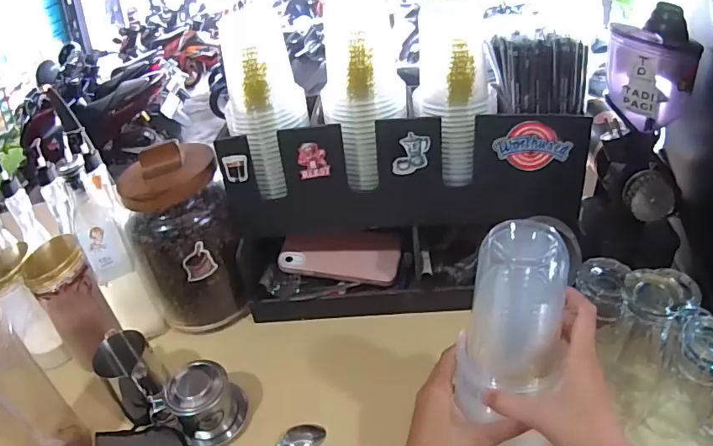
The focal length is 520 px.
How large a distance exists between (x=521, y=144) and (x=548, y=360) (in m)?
0.252

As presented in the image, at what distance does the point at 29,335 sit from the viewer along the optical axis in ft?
2.109

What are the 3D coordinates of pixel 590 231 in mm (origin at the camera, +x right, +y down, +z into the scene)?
(274, 1, 568)

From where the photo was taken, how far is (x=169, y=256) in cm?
57.9

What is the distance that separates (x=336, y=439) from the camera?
0.490m

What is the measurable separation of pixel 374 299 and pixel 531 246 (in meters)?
0.295

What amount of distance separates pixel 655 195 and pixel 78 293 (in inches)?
26.73

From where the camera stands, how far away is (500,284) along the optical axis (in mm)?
355

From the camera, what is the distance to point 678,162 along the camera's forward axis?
0.532 metres

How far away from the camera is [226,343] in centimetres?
62.4

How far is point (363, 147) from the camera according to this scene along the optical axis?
0.578m

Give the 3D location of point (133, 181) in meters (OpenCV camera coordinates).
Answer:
(-0.260, -0.059, 0.569)

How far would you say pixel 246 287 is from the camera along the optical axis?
63.1 cm

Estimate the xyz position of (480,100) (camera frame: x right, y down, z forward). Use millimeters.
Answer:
(131, -138, 546)

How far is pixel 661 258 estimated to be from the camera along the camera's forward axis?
0.519 meters
